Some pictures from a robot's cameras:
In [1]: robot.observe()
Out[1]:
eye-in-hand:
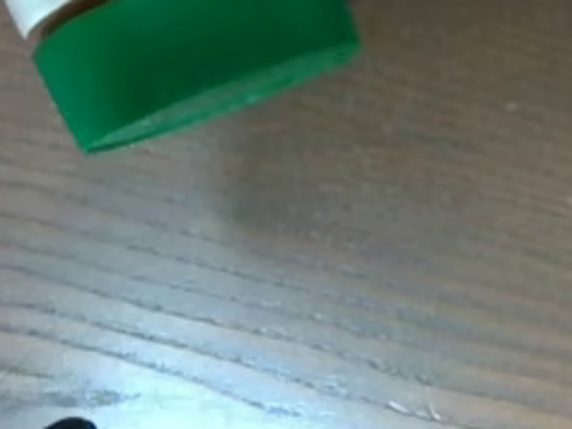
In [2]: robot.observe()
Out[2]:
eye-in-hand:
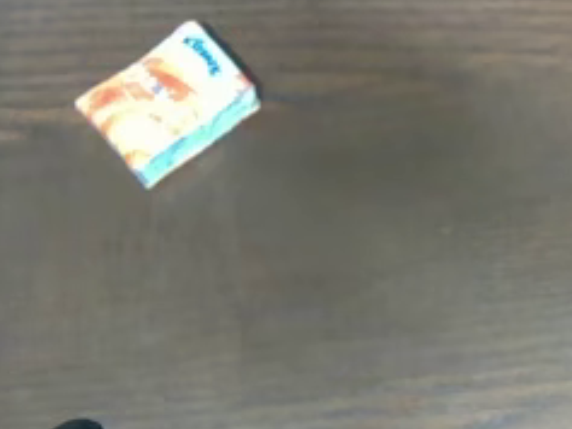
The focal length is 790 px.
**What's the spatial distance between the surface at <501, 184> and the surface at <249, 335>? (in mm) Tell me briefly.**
They're about 153 mm apart.

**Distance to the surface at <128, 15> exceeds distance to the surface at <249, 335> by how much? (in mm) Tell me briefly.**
I'd say 62 mm.

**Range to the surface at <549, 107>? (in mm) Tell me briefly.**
Its depth is about 426 mm.

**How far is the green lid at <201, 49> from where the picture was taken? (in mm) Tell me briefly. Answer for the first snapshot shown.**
Roughly 156 mm from the viewpoint.

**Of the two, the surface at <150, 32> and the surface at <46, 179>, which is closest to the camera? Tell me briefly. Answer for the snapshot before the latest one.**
Should be the surface at <150, 32>.

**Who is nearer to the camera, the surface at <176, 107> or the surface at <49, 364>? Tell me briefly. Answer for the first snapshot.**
The surface at <176, 107> is closer to the camera.

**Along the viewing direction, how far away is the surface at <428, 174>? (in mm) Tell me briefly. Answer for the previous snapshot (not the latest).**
Its depth is about 219 mm.

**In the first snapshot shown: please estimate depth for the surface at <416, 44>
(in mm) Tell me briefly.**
Roughly 216 mm from the viewpoint.

